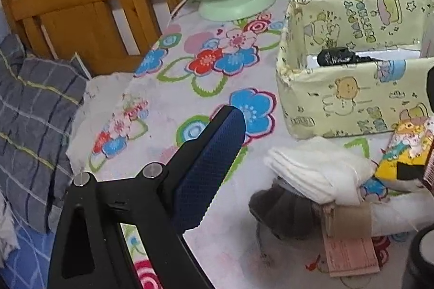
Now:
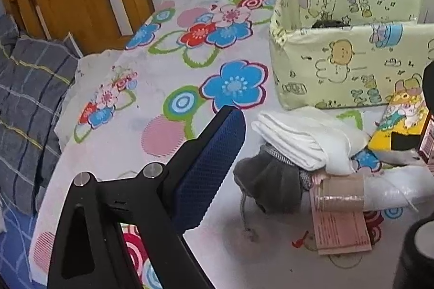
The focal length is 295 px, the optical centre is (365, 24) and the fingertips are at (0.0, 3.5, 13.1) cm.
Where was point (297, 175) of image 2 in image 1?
[308, 206]
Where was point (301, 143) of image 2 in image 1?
[311, 179]
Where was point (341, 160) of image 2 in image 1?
[350, 193]
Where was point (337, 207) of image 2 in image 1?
[347, 233]
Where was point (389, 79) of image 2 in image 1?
[394, 109]
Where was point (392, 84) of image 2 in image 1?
[396, 113]
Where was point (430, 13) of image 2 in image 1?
[433, 42]
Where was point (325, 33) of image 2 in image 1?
[331, 71]
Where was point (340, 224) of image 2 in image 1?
[350, 249]
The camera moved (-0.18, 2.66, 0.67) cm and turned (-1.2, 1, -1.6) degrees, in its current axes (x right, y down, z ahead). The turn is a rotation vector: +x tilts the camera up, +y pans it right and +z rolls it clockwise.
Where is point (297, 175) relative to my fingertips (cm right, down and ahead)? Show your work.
Match in image 1: (308, 206)
Lens distortion: too large to triangulate
Estimated depth ≈ 19.7 cm
Right of the camera ≈ -5.1 cm
Down from the camera ≈ 11.3 cm
From the fingertips = (right, down, depth) - fingertips = (-5.1, 11.3, 19.7) - (0.0, 3.5, 13.1) = (-5.1, 7.8, 6.6) cm
If I closed now, would that point be between the fingertips? no
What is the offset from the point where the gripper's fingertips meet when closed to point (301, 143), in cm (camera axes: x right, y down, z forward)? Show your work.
Match in image 1: (311, 179)
Lens distortion: too large to triangulate
Estimated depth ≈ 18.7 cm
Right of the camera ≈ -4.4 cm
Down from the camera ≈ 8.1 cm
From the fingertips = (right, down, depth) - fingertips = (-4.4, 8.1, 18.7) - (0.0, 3.5, 13.1) = (-4.4, 4.6, 5.6) cm
If I closed now, would that point be between the fingertips? no
